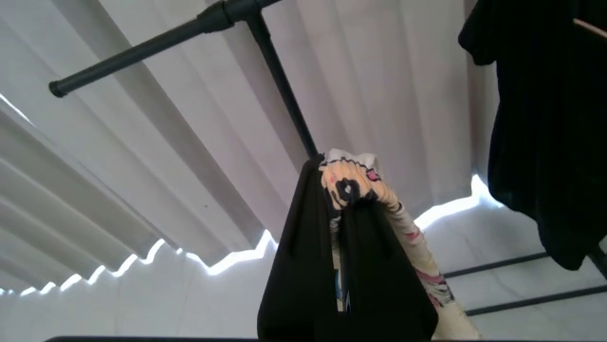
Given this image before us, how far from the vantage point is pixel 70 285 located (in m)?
1.78

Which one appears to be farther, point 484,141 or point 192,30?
point 484,141

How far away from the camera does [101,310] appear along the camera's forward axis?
160.3cm

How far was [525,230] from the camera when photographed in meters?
1.15

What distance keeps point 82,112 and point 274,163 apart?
642 millimetres

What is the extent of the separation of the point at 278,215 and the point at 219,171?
1.085 ft

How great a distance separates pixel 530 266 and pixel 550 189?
1.822 feet

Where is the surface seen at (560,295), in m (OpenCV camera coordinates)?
(0.850, 0.401, 0.999)

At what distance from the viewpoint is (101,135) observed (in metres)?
1.05

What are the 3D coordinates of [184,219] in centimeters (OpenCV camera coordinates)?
(-50.8, 20.3, 134.5)

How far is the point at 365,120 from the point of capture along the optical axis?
1.01 meters

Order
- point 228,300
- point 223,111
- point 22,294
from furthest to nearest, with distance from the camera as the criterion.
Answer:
point 22,294 → point 228,300 → point 223,111

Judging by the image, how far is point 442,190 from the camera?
126.4 centimetres

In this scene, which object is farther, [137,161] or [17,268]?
[17,268]

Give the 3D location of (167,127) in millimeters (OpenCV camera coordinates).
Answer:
(-454, -155, 1046)

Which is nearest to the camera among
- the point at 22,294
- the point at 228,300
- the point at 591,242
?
the point at 591,242

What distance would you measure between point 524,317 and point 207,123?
1215 mm

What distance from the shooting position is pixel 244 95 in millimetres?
930

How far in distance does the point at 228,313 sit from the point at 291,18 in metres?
1.20

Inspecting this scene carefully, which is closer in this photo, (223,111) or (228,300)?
(223,111)

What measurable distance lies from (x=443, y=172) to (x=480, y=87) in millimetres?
353

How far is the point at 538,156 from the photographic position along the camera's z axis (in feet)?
2.11

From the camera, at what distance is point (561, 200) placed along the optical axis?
682 millimetres
